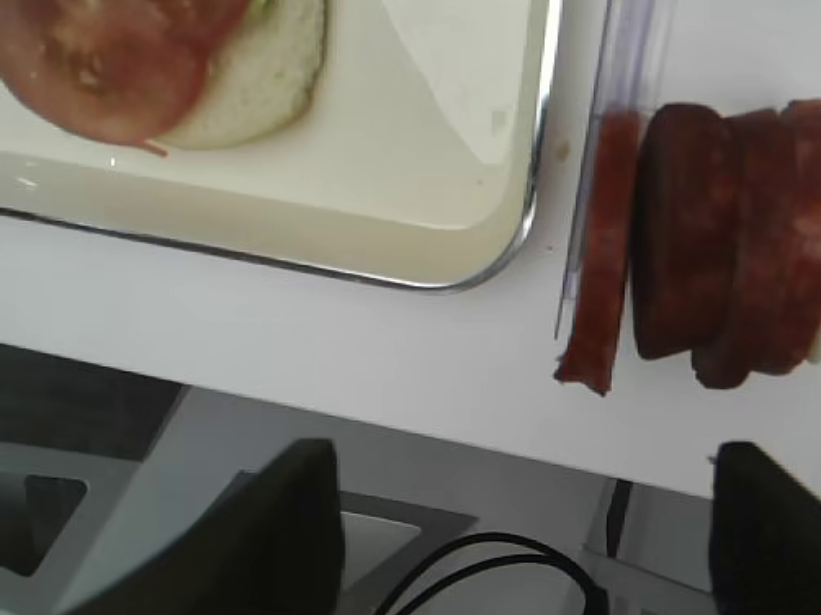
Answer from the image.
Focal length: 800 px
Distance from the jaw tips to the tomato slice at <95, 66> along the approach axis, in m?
approximately 0.118 meters
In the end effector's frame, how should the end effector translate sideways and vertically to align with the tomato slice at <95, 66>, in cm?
left by 11.2 centimeters / up by 5.0 centimeters
